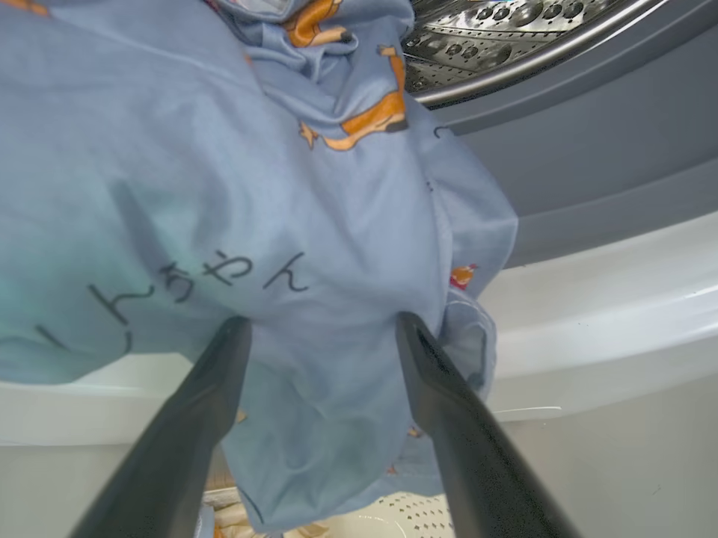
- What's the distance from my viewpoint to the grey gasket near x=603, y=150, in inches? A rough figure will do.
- about 5 in
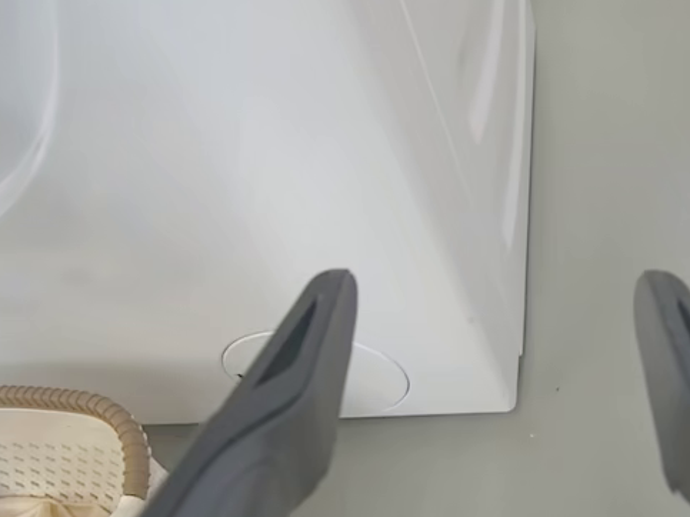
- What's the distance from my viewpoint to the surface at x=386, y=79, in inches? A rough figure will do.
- about 9 in
